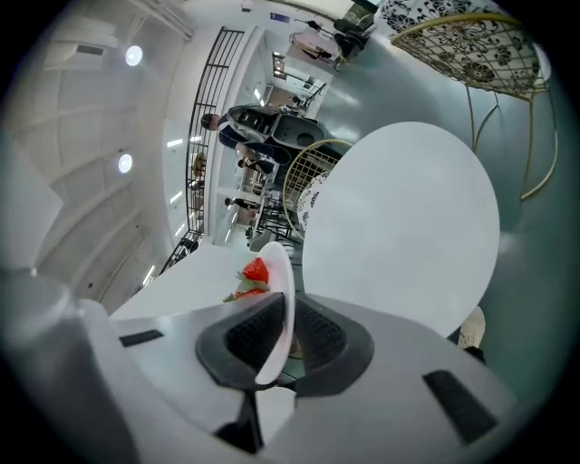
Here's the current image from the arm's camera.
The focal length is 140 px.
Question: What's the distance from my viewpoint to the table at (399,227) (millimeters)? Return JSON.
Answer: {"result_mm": 183}

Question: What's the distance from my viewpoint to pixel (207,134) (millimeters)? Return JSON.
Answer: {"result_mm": 3361}

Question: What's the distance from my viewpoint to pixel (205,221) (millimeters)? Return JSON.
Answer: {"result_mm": 4817}

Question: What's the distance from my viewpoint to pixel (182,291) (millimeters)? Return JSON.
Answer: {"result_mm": 2216}

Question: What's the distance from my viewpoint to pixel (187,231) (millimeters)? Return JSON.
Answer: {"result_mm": 5192}

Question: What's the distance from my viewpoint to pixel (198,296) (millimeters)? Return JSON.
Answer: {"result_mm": 2250}

